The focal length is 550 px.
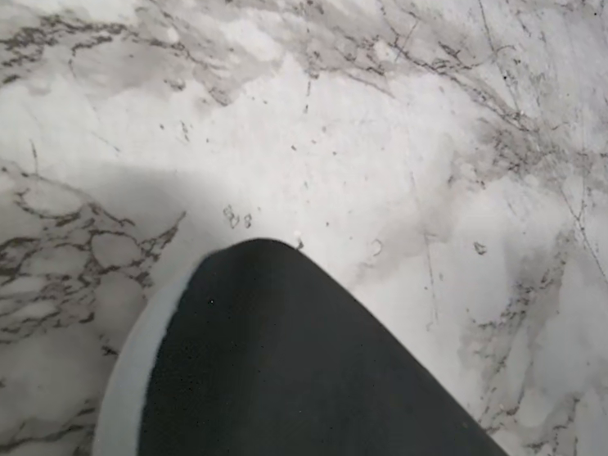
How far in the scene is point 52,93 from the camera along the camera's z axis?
11.9 cm

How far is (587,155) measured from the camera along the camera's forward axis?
0.345 m

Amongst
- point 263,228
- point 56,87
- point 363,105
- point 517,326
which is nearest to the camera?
point 56,87

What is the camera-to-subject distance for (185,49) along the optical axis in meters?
0.153

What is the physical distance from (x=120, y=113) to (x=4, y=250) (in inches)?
1.78

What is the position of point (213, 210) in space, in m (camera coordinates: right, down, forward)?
(-0.025, -0.004, 0.144)

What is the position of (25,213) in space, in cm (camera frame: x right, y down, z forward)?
(-5.9, -0.3, 10.8)

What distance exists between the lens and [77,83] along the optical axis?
12.5cm

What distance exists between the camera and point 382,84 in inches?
8.65

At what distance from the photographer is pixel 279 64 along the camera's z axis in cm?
18.0

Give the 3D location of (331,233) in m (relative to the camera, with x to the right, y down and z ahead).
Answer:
(0.007, 0.002, 0.175)

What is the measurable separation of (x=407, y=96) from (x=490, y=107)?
6.5 cm

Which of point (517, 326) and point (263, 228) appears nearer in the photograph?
point (263, 228)

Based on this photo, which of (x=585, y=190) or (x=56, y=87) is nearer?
(x=56, y=87)

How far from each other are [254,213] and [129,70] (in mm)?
50

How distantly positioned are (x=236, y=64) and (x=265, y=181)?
0.036 meters

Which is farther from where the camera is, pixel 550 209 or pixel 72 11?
pixel 550 209

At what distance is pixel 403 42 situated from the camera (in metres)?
0.241

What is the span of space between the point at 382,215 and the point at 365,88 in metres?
0.047

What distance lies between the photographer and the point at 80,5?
13.1cm

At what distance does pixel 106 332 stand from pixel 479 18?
0.842 feet

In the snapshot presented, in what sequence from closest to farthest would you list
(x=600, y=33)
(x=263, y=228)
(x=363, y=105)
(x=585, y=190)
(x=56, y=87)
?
(x=56, y=87) → (x=263, y=228) → (x=363, y=105) → (x=585, y=190) → (x=600, y=33)

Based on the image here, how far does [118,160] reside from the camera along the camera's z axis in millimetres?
127
